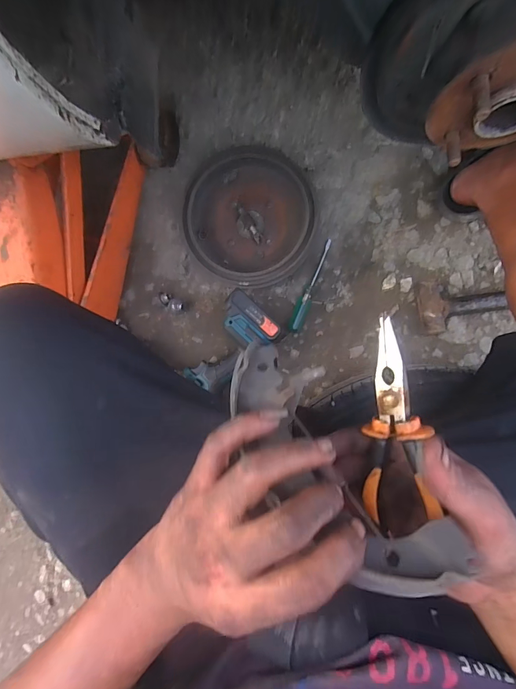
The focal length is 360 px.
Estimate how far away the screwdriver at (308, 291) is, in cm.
65.0
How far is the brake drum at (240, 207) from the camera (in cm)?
64.2
